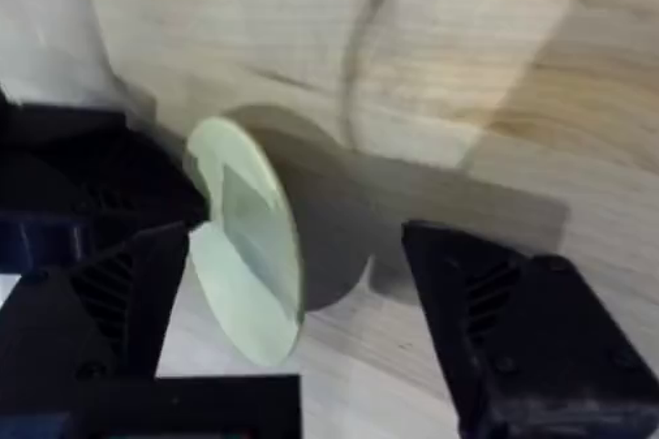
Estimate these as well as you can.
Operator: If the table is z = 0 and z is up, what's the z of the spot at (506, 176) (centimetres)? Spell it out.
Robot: Zero centimetres.
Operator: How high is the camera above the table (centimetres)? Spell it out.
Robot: Eighteen centimetres.
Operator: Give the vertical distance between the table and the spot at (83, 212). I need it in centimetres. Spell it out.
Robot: Seven centimetres.
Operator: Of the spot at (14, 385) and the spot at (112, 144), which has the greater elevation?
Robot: The spot at (14, 385).
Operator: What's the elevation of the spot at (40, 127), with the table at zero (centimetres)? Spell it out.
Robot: Five centimetres.
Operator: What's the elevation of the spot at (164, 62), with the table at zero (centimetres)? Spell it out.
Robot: Zero centimetres.
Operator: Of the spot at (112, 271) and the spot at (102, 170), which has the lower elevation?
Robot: The spot at (102, 170).
